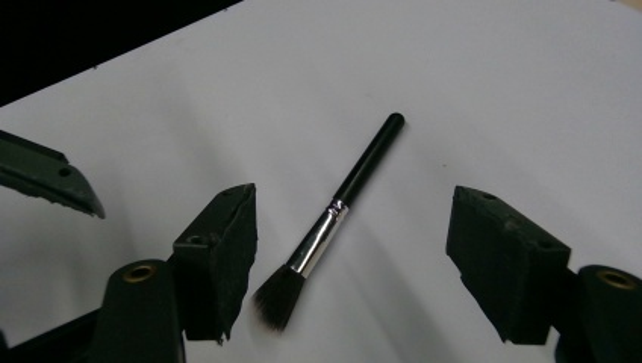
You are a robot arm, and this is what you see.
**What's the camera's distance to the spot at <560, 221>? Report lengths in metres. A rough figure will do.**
0.17

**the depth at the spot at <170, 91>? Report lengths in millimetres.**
265

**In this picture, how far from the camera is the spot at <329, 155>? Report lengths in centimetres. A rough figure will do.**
21

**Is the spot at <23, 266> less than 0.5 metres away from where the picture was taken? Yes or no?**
yes

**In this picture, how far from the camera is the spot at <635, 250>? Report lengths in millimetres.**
160

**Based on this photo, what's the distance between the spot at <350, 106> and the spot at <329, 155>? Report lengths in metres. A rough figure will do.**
0.04

